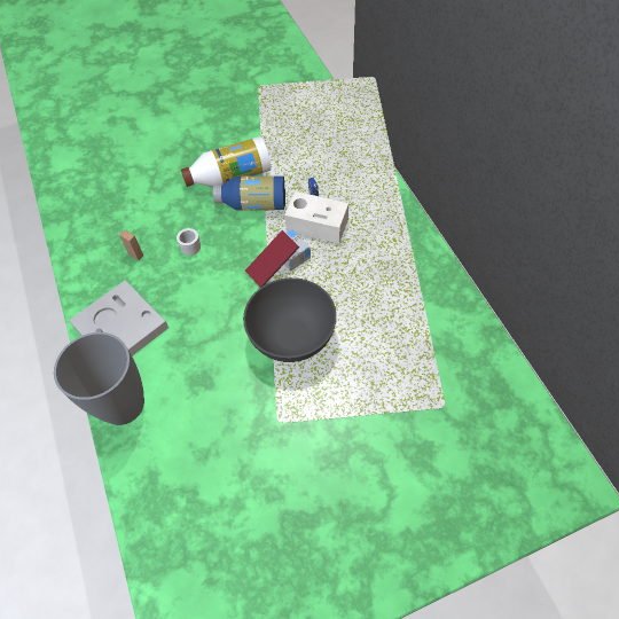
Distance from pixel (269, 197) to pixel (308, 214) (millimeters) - 71 millimeters
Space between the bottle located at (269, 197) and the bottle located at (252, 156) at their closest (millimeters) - 8 millimeters
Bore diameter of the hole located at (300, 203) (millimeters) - 22 millimeters
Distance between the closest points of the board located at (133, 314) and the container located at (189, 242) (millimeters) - 97 millimeters
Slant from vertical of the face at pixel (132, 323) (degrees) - 90°
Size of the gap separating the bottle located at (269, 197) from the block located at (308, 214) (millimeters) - 12 millimeters
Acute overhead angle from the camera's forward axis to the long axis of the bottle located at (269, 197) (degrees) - 86°
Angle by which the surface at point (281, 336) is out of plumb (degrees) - 90°
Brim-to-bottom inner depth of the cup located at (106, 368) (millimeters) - 120 millimeters
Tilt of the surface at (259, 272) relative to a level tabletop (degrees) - 28°
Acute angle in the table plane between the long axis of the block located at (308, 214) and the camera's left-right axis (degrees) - 18°
